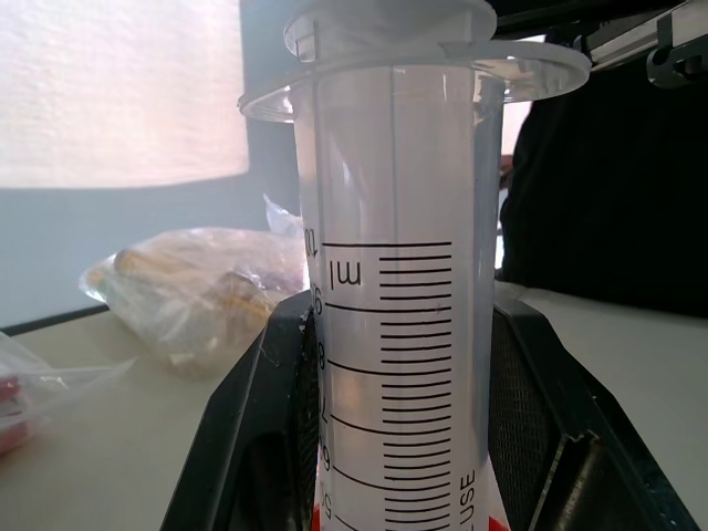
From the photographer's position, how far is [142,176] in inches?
29.30

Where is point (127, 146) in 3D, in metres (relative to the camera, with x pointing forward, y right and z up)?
(0.707, -0.364, 0.203)

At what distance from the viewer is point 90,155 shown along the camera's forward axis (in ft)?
2.178

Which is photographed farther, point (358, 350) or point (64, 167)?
point (64, 167)

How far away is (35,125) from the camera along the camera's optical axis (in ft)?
1.953

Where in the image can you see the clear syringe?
[393,166]

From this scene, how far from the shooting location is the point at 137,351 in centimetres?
43.9

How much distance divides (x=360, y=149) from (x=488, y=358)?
0.045m

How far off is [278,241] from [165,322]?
0.179 meters

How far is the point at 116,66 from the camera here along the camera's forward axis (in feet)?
2.156

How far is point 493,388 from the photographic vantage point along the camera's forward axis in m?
0.083

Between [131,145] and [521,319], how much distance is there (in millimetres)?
774

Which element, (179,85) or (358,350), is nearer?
(358,350)

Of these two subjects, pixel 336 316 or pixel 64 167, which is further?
pixel 64 167

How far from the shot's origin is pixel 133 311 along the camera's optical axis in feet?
1.450

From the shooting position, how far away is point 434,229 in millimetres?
72

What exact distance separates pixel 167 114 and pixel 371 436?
793 mm

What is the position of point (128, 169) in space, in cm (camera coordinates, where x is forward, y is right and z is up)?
(72.1, -36.9, 16.8)
